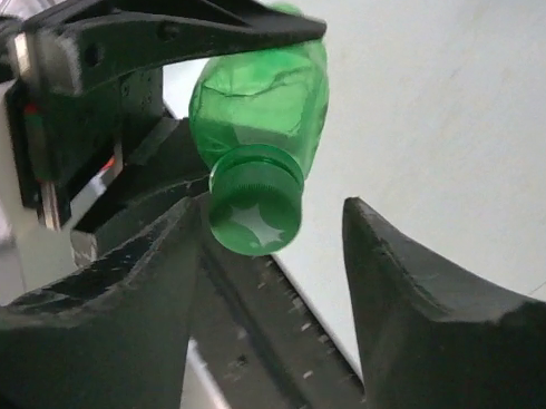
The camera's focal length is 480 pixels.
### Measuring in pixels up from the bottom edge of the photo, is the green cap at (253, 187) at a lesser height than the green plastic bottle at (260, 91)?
yes

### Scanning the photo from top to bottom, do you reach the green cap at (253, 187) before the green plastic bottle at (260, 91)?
no

